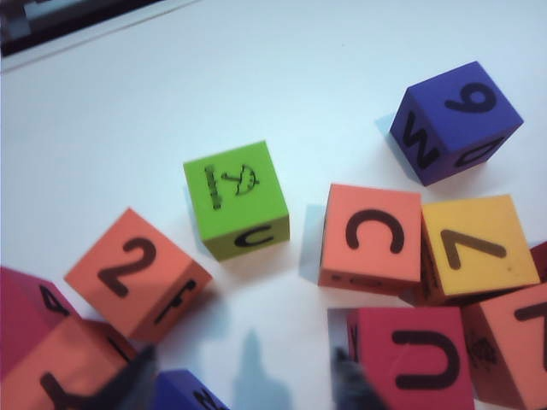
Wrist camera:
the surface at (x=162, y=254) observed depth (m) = 0.210
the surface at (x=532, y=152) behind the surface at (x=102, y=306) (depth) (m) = 0.076
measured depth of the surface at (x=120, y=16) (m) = 0.336
